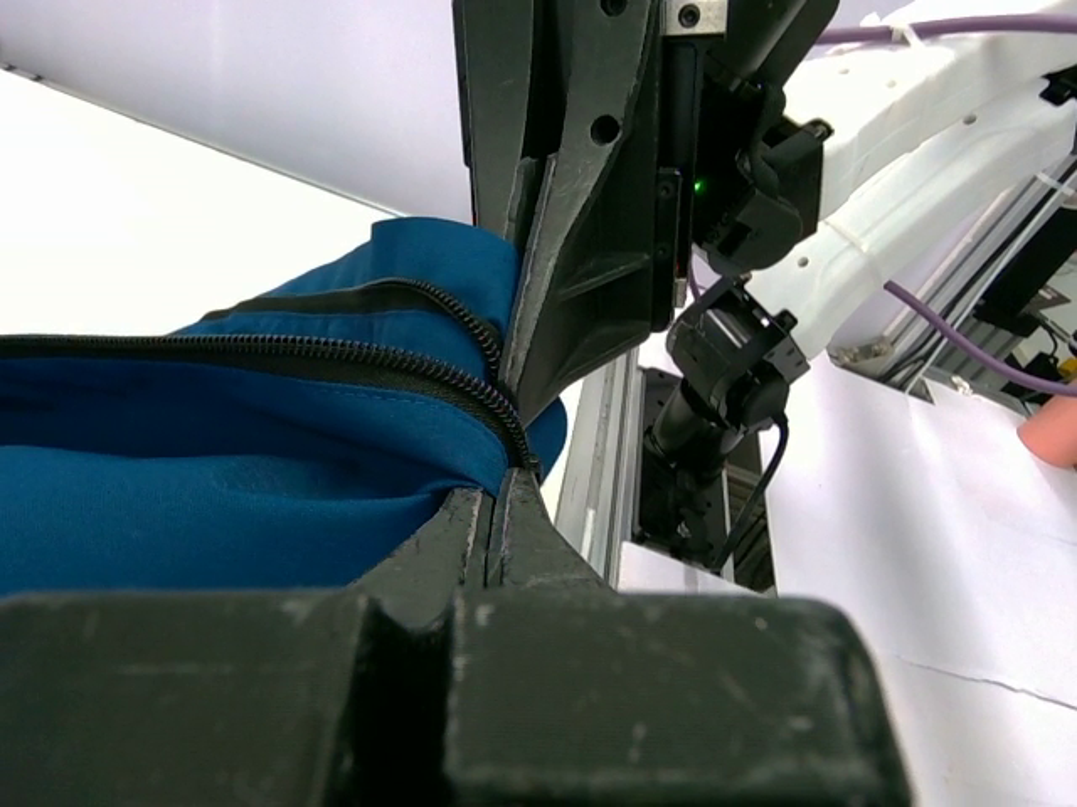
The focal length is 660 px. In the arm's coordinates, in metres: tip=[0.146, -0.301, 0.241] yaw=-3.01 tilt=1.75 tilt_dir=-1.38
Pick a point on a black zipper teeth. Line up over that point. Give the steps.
Black zipper teeth: pixel (421, 362)
Where the gripper would land: (502, 484)
Gap right in the image ≈ -0.024 m
Gap up in the image ≈ 0.009 m
Image right, in the arm's axes = (cos(yaw), sin(yaw)) = (cos(-3.01), sin(-3.01)) = (-0.991, -0.131)
Image up, in the arm's axes = (-sin(yaw), cos(yaw)) = (0.131, -0.991)
Move = gap right * image right + gap up * image up = -0.024 * (-0.991, -0.131) + 0.009 * (0.131, -0.991) = (0.025, -0.006) m
New position = tip + move = (0.146, -0.301) + (0.025, -0.006) = (0.171, -0.307) m
Length of the move = sqrt(0.025^2 + (-0.006)^2) = 0.026 m
Lined up already (within 0.02 m)? 0.026 >= 0.02, so no
